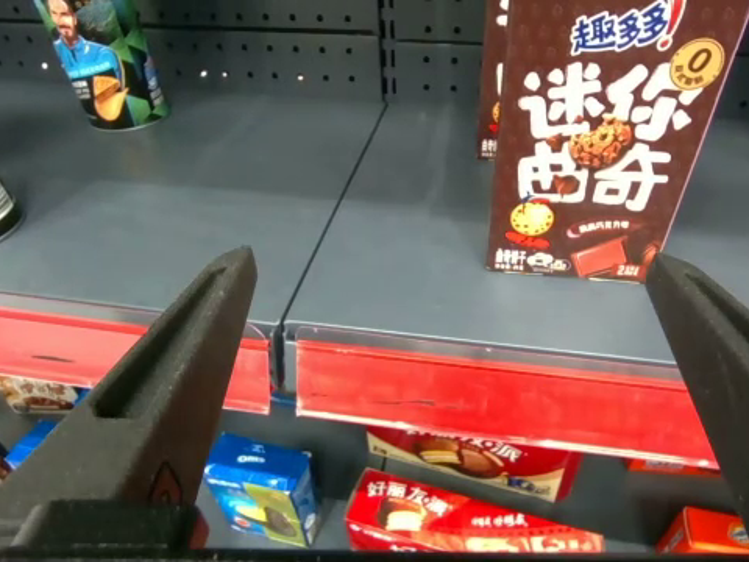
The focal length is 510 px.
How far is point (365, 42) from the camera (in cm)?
44.0
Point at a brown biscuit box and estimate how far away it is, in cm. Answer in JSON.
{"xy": [617, 63], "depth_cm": 20.9}
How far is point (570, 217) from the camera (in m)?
0.26
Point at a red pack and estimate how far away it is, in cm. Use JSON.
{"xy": [406, 517], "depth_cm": 48.7}
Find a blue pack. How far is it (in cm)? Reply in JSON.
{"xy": [256, 475], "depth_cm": 49.6}
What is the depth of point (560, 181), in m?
0.25
